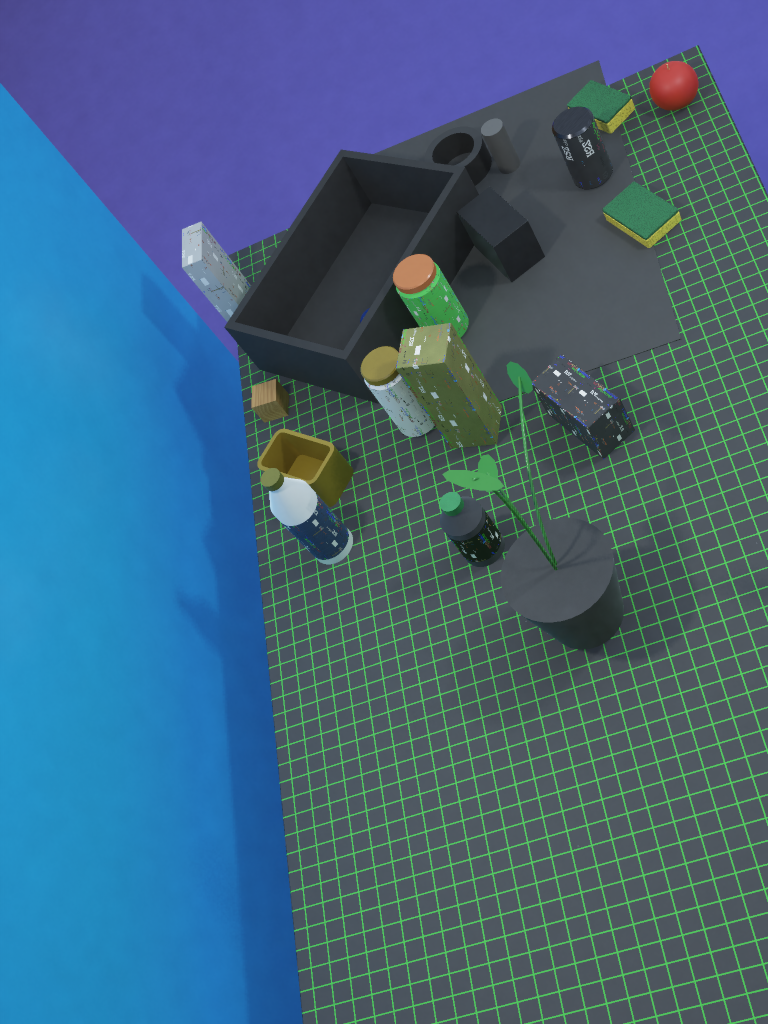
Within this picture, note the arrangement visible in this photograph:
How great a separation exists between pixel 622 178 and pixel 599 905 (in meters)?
1.14

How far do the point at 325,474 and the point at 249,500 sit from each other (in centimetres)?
50.4

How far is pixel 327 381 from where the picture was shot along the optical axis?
2.06 metres

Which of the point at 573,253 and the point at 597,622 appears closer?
the point at 597,622

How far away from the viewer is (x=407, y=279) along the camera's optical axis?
1.93 m

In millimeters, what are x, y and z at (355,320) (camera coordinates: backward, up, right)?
(-2144, 317, -47)

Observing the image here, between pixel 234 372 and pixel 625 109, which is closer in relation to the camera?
pixel 625 109

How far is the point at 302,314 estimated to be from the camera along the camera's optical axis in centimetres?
220.4

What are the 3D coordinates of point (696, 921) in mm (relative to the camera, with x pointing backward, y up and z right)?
(-1453, -460, 351)

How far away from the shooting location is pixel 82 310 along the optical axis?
2022 millimetres

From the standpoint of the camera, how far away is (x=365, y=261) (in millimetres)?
2204

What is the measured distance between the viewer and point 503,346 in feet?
6.52

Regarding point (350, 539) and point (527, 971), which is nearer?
point (527, 971)

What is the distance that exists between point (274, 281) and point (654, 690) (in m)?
0.95

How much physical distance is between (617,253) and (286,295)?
0.55 meters

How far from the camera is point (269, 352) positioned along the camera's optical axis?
2085 mm

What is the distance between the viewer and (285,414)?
210.3cm
